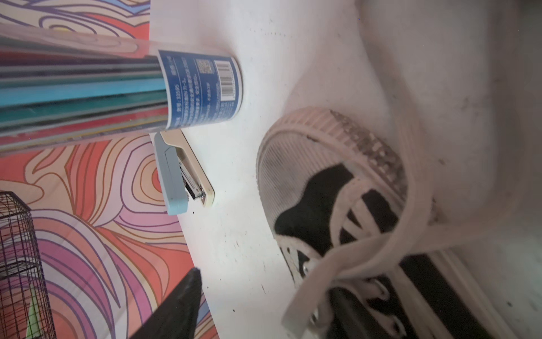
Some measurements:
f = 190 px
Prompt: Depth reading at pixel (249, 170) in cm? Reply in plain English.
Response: Around 21cm.

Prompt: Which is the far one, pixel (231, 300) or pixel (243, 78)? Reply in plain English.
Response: Pixel (231, 300), by depth.

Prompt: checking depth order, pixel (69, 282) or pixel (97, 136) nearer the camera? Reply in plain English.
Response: Should be pixel (97, 136).

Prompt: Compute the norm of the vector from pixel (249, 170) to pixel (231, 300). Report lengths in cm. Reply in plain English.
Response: I'd say 27cm.

